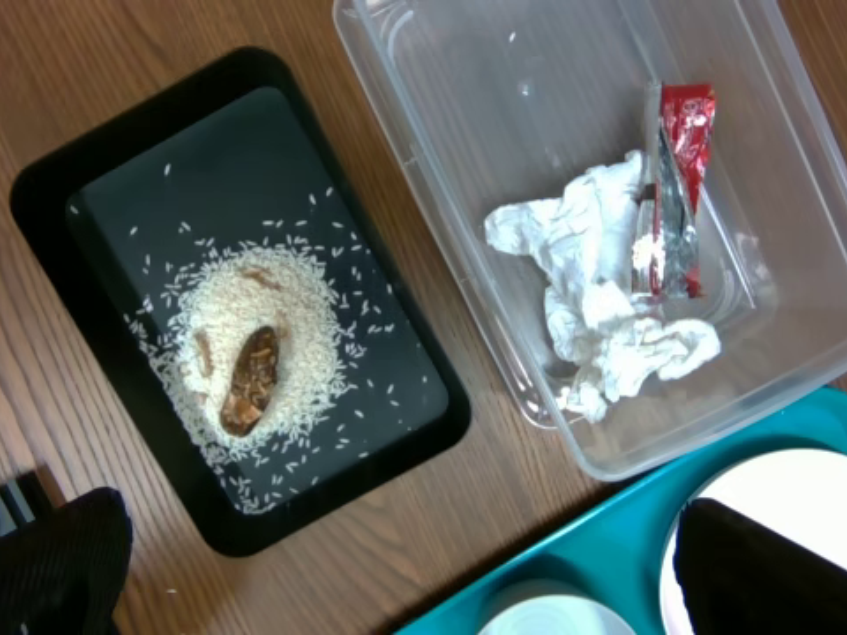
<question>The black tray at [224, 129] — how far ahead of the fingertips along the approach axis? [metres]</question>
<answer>0.317 m</answer>
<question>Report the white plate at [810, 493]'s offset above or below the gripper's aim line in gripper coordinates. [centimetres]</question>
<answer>20.7 cm down</answer>
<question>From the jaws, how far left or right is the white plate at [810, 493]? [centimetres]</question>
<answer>27.9 cm to the right</answer>
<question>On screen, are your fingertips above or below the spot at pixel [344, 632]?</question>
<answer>above</answer>
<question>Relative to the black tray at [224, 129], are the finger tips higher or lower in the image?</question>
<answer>lower</answer>
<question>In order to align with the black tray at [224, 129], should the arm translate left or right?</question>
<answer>left</answer>
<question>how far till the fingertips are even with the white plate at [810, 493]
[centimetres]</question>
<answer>22.8 cm</answer>
